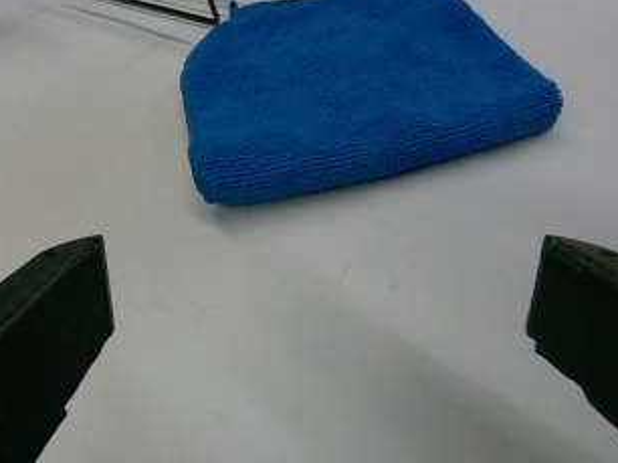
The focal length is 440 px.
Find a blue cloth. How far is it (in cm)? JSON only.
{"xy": [358, 83], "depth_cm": 22.2}
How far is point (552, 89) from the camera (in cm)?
18.7
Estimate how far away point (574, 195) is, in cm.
16.8
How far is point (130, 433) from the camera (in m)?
0.146
